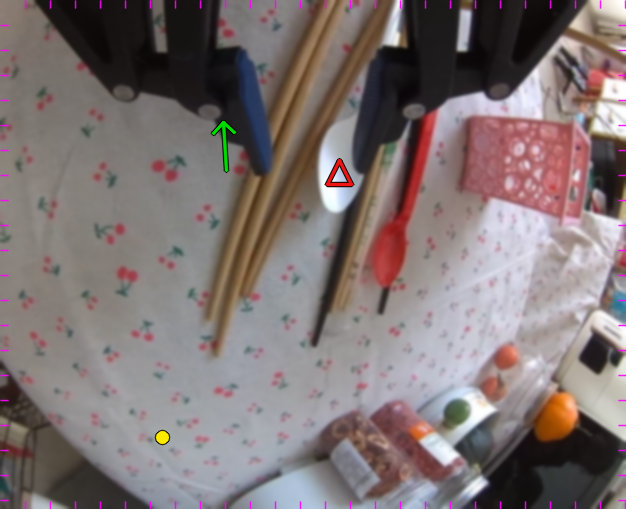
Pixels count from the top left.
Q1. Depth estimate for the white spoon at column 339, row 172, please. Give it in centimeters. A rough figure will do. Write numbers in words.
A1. sixteen centimetres

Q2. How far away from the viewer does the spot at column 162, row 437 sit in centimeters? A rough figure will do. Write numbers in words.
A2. seventeen centimetres

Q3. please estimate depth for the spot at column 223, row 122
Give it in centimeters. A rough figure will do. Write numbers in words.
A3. seven centimetres

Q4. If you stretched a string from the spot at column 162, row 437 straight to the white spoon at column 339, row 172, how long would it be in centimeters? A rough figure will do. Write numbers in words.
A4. twenty-four centimetres

